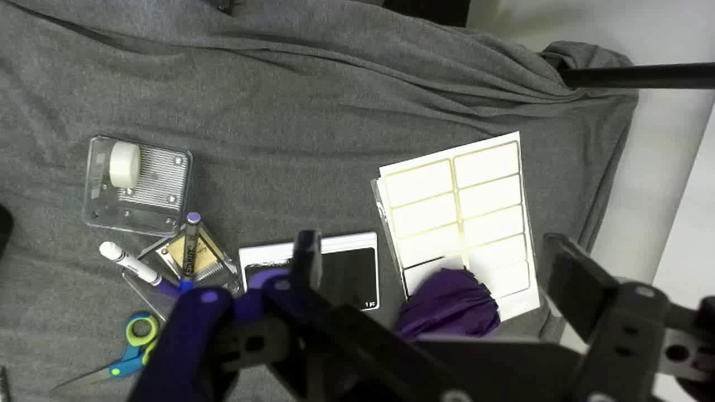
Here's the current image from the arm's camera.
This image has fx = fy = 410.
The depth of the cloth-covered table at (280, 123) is 0.540m.
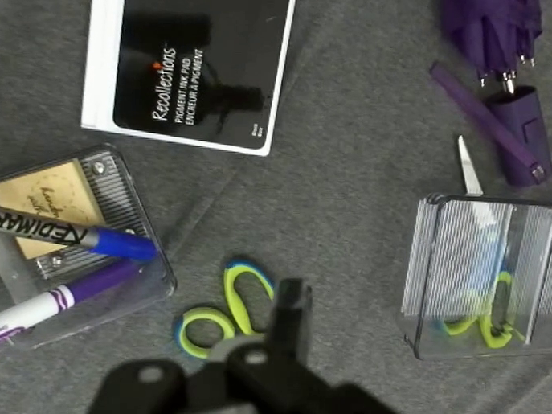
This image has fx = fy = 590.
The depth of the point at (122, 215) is 0.435m.
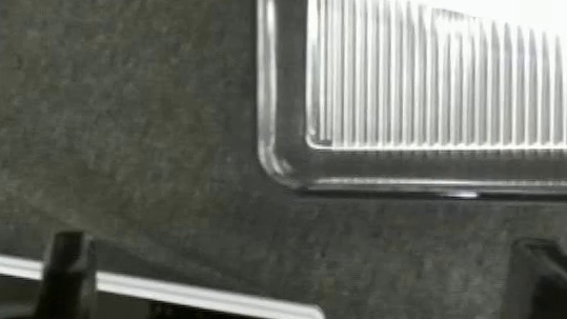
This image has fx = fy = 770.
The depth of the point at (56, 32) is 0.238m.
